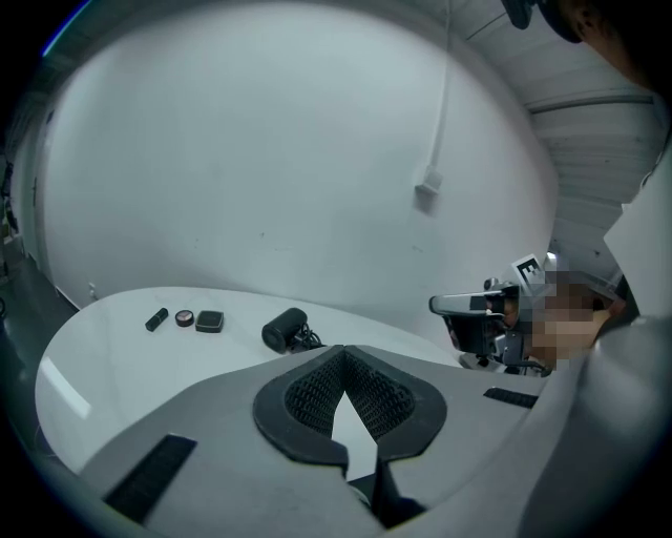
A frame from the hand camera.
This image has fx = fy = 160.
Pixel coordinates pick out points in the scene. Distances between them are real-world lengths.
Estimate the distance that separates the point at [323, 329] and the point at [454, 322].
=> Roughly 37.8 cm in a straight line.
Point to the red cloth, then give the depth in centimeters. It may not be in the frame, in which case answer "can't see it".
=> can't see it
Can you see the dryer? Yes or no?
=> yes
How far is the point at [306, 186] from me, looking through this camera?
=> Around 47.8 cm.
